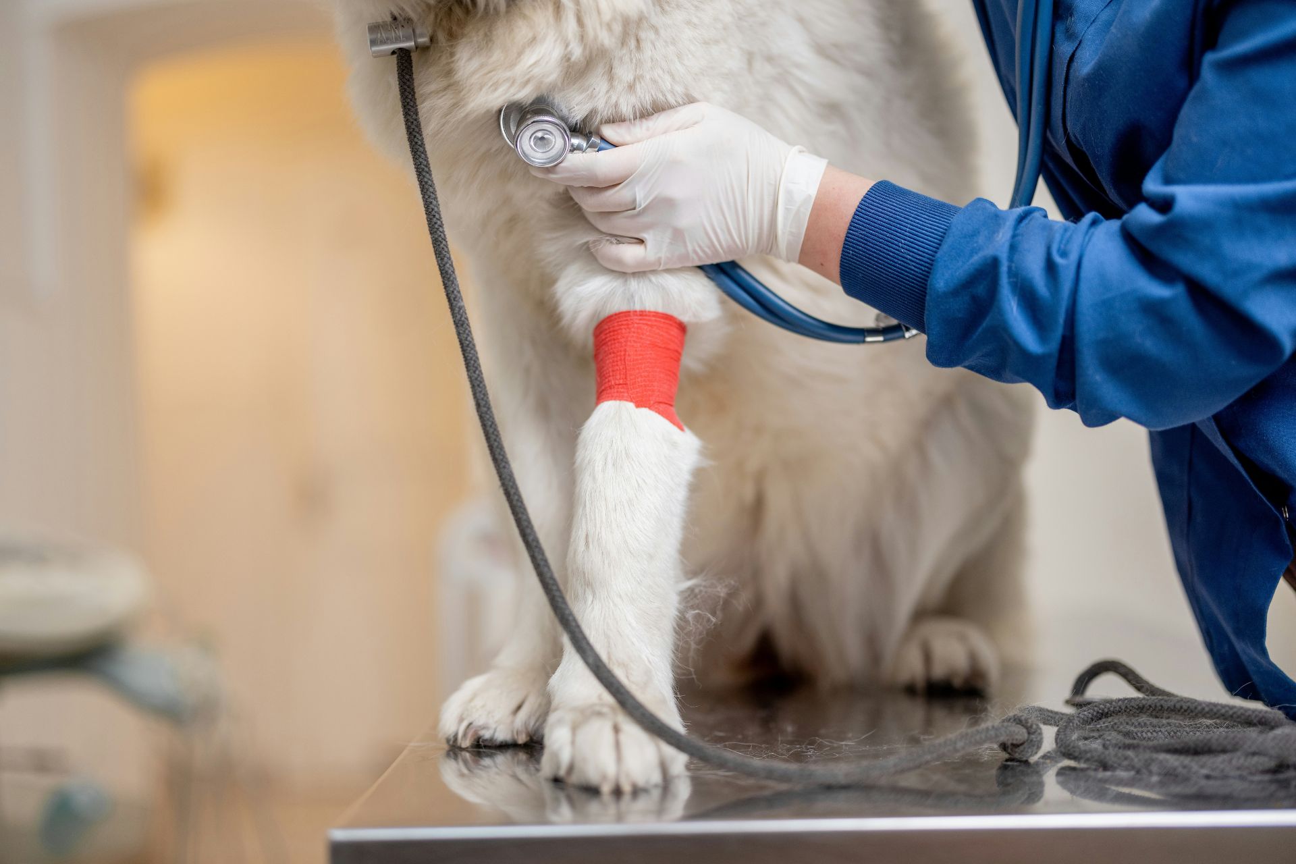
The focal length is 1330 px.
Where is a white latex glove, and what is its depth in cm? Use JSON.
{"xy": [692, 191], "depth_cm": 78.0}
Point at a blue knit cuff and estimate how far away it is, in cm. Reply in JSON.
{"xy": [894, 250], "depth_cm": 74.3}
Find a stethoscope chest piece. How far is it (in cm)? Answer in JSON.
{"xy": [542, 132], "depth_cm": 76.3}
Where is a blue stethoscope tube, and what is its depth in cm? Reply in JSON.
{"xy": [786, 310], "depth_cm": 83.5}
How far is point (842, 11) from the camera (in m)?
0.890
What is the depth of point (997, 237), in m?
0.721
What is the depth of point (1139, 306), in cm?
68.9
